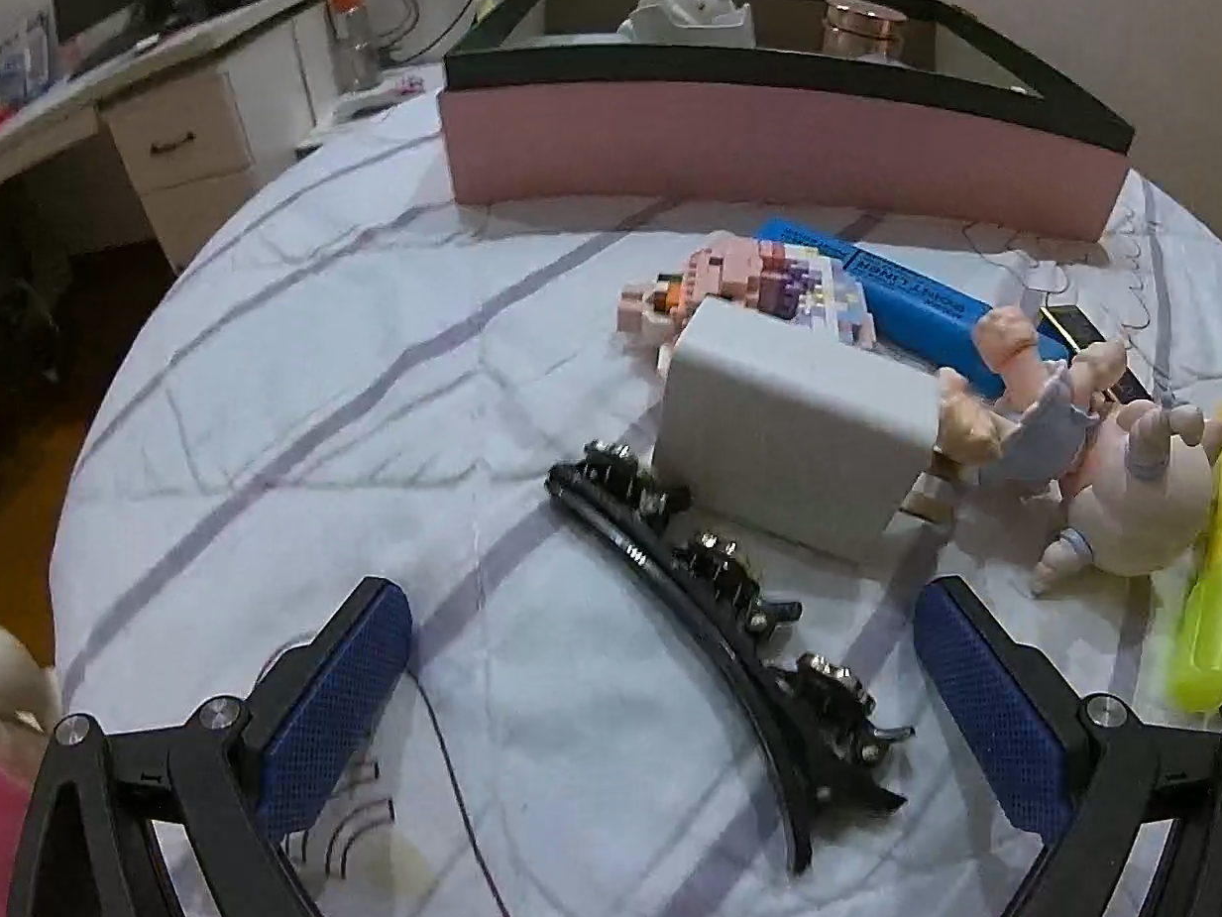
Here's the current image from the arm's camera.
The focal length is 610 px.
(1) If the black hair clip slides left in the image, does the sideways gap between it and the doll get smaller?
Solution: No
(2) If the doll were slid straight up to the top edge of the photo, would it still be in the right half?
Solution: Yes
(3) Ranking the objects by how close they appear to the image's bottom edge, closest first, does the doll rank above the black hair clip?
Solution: No
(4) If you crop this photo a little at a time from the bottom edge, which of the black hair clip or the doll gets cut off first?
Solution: The black hair clip
